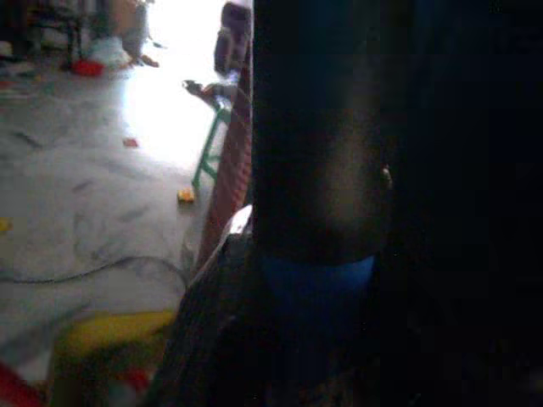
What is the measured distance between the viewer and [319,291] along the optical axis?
0.063 metres

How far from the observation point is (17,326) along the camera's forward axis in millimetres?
866

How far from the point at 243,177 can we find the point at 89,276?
66.8cm

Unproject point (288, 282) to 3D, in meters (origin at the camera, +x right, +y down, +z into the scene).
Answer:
(0.003, 0.015, 0.063)

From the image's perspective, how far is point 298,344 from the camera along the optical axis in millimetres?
68

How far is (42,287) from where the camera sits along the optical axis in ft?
3.161

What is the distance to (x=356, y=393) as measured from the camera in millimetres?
66

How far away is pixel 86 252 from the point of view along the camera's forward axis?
3.629 ft

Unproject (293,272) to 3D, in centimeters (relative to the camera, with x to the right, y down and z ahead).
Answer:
(0.4, 1.3, 6.3)

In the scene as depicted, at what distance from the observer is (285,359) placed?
0.069 meters

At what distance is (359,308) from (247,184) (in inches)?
24.02

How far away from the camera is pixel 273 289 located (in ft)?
0.210

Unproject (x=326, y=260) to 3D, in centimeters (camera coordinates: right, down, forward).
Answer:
(1.0, 1.1, 6.1)

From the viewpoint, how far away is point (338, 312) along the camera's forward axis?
0.065 metres
